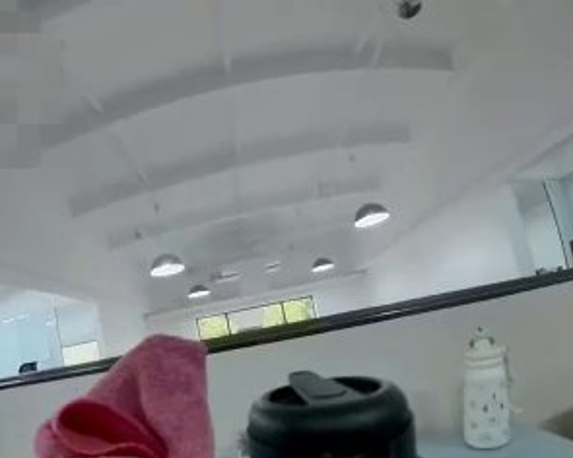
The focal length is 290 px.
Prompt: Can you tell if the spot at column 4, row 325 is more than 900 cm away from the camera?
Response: No.

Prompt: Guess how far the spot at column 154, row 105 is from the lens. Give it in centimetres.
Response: I'd say 300 cm.

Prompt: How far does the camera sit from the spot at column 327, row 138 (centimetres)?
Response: Approximately 471 cm.

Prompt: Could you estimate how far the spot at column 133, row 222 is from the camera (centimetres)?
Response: The spot at column 133, row 222 sits about 458 cm away.

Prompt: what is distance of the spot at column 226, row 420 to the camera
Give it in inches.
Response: The camera is 18 in from the spot at column 226, row 420.

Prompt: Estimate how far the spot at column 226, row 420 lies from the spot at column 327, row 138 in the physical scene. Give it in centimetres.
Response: Somewhere around 464 cm.

